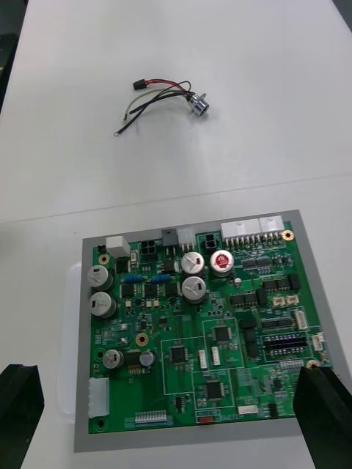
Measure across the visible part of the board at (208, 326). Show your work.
Actual size: about 17.3 cm
Edges: (91, 336), (318, 317)
Size in pixels = sqrt((318 - 91)^2 + (336 - 317)^2) = 228 px
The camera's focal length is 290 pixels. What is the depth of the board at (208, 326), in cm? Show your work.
Distance from the camera = focal length * actual size / size in pixels = 290 * 17.3 / 228 = 22.0 cm
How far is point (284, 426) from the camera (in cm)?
18.7
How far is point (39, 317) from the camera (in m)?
0.38
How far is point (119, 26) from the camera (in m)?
0.67
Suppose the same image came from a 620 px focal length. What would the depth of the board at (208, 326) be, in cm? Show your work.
Distance from the camera = focal length * actual size / size in pixels = 620 * 17.3 / 228 = 47.0 cm
